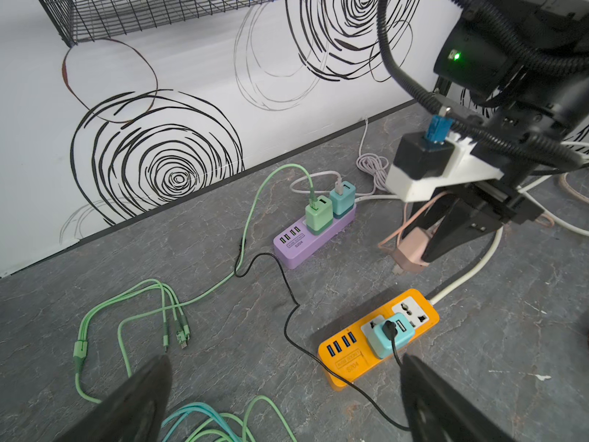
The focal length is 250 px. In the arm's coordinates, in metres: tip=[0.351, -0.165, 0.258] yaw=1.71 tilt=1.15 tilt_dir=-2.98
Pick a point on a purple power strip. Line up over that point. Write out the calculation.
Purple power strip: at (296, 243)
Where the gripper would land: (297, 417)
Offset right in the image: about 0.009 m
Offset up in the image: about 0.210 m
Image right, in the arm's axes = (cos(yaw), sin(yaw)) = (cos(1.71), sin(1.71)) = (-0.139, 0.990)
Image up, in the arm's axes = (-sin(yaw), cos(yaw)) = (-0.990, -0.139)
Move = offset right * image right + offset up * image up = 0.009 * (-0.139, 0.990) + 0.210 * (-0.990, -0.139) = (-0.209, -0.020) m
Goal = tip + move = (0.351, -0.165) + (-0.209, -0.020) = (0.142, -0.185) m
Length of the move = sqrt((-0.209)^2 + (-0.020)^2) = 0.210 m
Lined up before moving (within 0.02 m)? 0.210 >= 0.02, so no
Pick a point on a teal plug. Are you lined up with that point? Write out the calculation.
Teal plug: at (343, 201)
Where the gripper would land: (297, 417)
Offset right in the image: about 0.086 m
Offset up in the image: about 0.252 m
Image right, in the arm's axes = (cos(yaw), sin(yaw)) = (cos(1.71), sin(1.71)) = (-0.139, 0.990)
Image up, in the arm's axes = (-sin(yaw), cos(yaw)) = (-0.990, -0.139)
Move = offset right * image right + offset up * image up = 0.086 * (-0.139, 0.990) + 0.252 * (-0.990, -0.139) = (-0.261, 0.050) m
Goal = tip + move = (0.351, -0.165) + (-0.261, 0.050) = (0.090, -0.115) m
Length of the move = sqrt((-0.261)^2 + 0.050^2) = 0.266 m
Lined up (within 0.02 m)? 0.266 >= 0.02, so no
